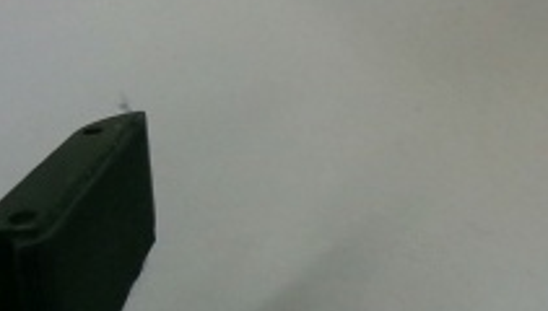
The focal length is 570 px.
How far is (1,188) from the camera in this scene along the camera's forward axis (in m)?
0.166

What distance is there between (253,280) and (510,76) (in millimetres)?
134

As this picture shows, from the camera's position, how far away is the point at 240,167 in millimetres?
179

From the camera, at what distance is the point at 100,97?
0.189 meters

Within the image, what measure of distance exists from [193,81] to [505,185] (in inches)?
4.40

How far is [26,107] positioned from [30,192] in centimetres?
12.1

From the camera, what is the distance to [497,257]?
16.8 centimetres

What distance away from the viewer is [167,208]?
0.167 m

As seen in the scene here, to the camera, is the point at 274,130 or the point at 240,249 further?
the point at 274,130

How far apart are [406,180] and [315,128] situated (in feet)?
0.114

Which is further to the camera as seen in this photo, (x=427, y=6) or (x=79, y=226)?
(x=427, y=6)

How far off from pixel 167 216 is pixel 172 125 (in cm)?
3.3

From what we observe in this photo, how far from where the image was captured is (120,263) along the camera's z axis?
0.088m

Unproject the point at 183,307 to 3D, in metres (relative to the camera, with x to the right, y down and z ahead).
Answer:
(-0.023, 0.039, 0.151)

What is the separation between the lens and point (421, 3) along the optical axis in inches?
9.40

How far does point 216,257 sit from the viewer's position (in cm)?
16.0

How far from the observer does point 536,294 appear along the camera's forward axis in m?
0.162

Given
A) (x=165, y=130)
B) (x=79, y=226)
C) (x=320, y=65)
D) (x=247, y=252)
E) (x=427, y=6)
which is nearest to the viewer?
(x=79, y=226)

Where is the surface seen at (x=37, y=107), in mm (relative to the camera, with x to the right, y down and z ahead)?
(-75, -16, 184)

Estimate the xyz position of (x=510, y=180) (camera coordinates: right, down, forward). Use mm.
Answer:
(80, 8, 186)

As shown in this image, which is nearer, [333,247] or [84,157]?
[84,157]

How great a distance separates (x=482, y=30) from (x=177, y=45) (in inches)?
5.02

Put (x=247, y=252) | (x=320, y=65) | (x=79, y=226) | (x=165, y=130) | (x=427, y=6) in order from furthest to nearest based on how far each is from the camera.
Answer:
(x=427, y=6) > (x=320, y=65) > (x=165, y=130) > (x=247, y=252) > (x=79, y=226)
